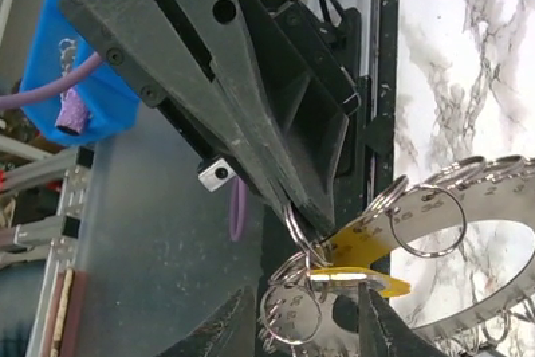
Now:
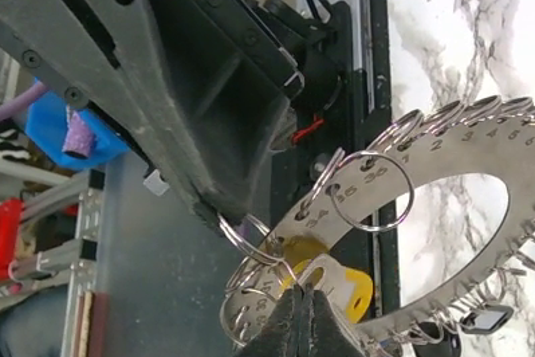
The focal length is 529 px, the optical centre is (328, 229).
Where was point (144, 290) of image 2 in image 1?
[127, 272]
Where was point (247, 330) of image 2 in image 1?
[276, 321]
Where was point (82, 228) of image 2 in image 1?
[65, 205]
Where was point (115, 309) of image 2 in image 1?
[95, 289]
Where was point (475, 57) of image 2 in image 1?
[480, 77]
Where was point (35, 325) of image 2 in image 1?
[5, 299]
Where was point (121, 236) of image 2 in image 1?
[106, 217]
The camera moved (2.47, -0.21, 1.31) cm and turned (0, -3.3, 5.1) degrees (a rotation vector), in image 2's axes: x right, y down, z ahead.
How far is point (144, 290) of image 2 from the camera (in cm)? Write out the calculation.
In image 1: (127, 272)
Lens distortion: small
With the camera's turn undone = (127, 272) rotated by (0, 3.3, -5.1) degrees = (166, 287)
Shift in x = 166 - 144 = 22 px
Pixels from centre = 166 - 328 = -162 px
Depth = (focal length * move right - pixels from centre * move ahead) / shift = (529 * 2.47 - (-162) * 1.31) / 22 = (1306.63 - (-212.22)) / 22 = 1518.85 / 22 = 69.0 cm
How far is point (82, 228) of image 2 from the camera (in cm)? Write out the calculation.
In image 1: (65, 205)
Lens distortion: small
With the camera's turn undone = (65, 205) rotated by (0, 3.3, -5.1) degrees = (101, 227)
Shift in x = 101 - 82 = 19 px
Pixels from centre = 101 - 328 = -227 px
Depth = (focal length * move right - pixels from centre * move ahead) / shift = (529 * 2.47 - (-227) * 1.31) / 19 = (1306.63 - (-297.37)) / 19 = 1604 / 19 = 84.4 cm
